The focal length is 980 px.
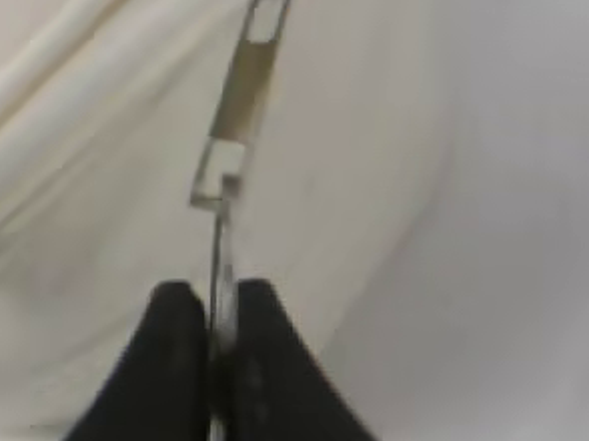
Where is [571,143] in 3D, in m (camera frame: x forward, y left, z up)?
(0.187, -0.051, 0.015)

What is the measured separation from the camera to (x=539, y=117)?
0.623ft

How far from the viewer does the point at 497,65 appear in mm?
195

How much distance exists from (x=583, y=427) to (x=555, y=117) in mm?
57

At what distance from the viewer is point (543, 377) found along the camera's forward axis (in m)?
0.17

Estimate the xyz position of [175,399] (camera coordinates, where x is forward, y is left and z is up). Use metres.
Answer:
(0.091, 0.011, -0.016)

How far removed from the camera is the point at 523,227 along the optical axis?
0.604 feet

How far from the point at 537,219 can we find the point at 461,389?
0.112 ft

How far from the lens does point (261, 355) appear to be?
0.324 ft

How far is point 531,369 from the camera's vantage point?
0.578 feet

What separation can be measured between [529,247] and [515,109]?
0.03 m

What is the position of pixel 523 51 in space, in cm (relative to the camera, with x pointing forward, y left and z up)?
(19.5, -4.5, 3.3)

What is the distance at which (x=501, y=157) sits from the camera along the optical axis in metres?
0.19

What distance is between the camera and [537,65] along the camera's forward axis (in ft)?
0.64

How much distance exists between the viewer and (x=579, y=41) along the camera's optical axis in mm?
193

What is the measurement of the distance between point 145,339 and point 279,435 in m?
0.02
